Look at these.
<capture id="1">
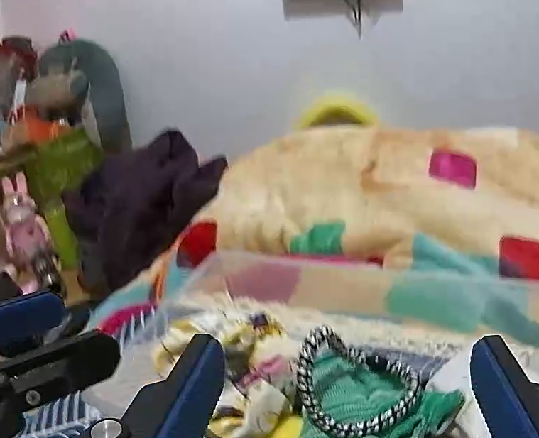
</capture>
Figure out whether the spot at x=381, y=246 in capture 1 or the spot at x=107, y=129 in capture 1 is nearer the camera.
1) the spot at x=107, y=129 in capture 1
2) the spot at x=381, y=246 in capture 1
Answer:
2)
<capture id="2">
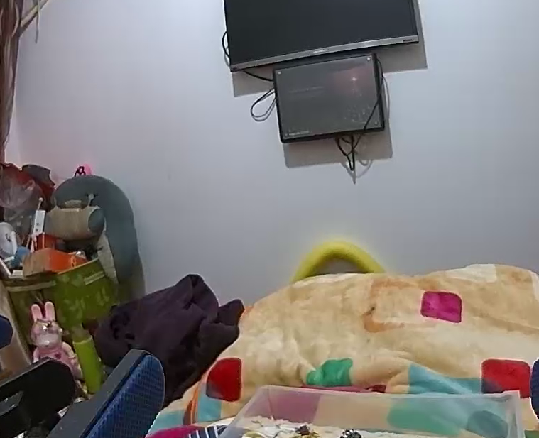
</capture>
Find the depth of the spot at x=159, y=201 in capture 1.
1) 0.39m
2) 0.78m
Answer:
2)
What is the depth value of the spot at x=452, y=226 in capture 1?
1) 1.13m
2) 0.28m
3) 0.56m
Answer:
3)
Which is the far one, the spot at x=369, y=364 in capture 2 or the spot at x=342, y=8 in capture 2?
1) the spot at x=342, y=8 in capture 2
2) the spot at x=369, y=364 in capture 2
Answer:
1)
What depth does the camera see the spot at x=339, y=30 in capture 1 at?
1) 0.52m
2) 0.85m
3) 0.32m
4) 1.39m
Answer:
4)
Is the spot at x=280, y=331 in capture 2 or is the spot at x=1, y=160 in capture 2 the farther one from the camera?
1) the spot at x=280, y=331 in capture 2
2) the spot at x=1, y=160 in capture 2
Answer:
2)
